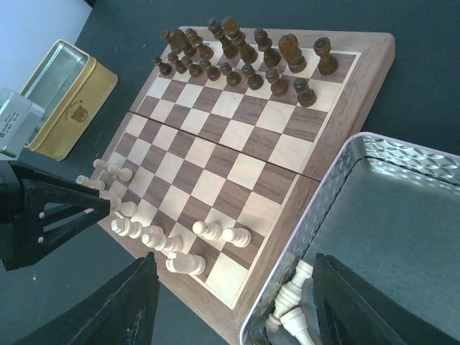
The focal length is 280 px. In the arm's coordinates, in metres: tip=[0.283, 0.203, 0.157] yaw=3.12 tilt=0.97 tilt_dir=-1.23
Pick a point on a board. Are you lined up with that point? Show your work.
Board: at (240, 156)
Spot straight below the gripper: (317, 286)
Gap right in the image ≈ -0.058 m
Gap up in the image ≈ 0.117 m
Image right, in the arm's axes = (cos(yaw), sin(yaw)) = (cos(3.12), sin(3.12)) = (-1.000, 0.022)
Image up, in the arm's axes = (-sin(yaw), cos(yaw)) = (-0.022, -1.000)
Move = gap right * image right + gap up * image up = -0.058 * (-1.000, 0.022) + 0.117 * (-0.022, -1.000) = (0.055, -0.118) m
Target = tip + move = (0.283, 0.203) + (0.055, -0.118) = (0.338, 0.085) m
Length of the move = sqrt(0.055^2 + (-0.118)^2) = 0.130 m
Lined up (within 0.02 m)? 0.130 >= 0.02, so no
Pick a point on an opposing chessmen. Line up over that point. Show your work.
Opposing chessmen: at (288, 44)
Spot straight below the gripper: (317, 286)
Gap right in the image ≈ 0.008 m (measured in the arm's xy plane; from this camera angle, the point appears left of the landing spot)
Gap up in the image ≈ 0.194 m
Image right, in the arm's axes = (cos(yaw), sin(yaw)) = (cos(3.12), sin(3.12)) = (-1.000, 0.022)
Image up, in the arm's axes = (-sin(yaw), cos(yaw)) = (-0.022, -1.000)
Move = gap right * image right + gap up * image up = 0.008 * (-1.000, 0.022) + 0.194 * (-0.022, -1.000) = (-0.012, -0.194) m
Target = tip + move = (0.283, 0.203) + (-0.012, -0.194) = (0.271, 0.009) m
Length of the move = sqrt((-0.012)^2 + (-0.194)^2) = 0.194 m
Already lined up (within 0.02 m)? 0.194 >= 0.02, so no
